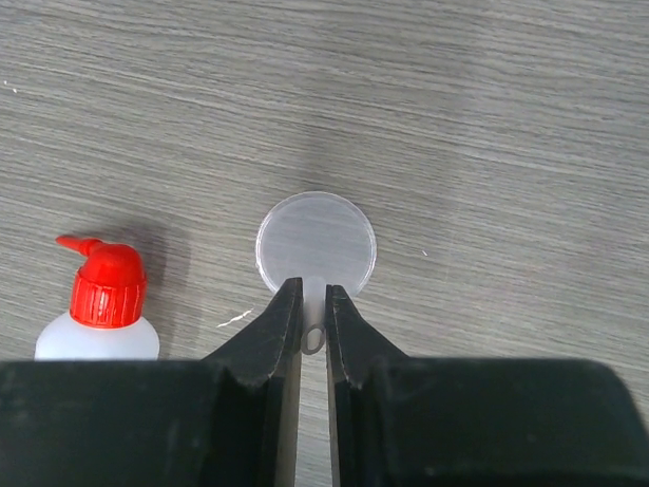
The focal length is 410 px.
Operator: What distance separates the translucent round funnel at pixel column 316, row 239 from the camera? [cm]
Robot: 21.4 cm
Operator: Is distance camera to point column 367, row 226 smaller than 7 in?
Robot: nope
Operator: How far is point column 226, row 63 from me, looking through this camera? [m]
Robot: 0.207 m
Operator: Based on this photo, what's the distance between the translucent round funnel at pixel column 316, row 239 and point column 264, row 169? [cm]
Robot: 4.6 cm
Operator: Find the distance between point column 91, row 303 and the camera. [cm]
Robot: 19.8 cm
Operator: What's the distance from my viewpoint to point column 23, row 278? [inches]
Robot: 9.8 in
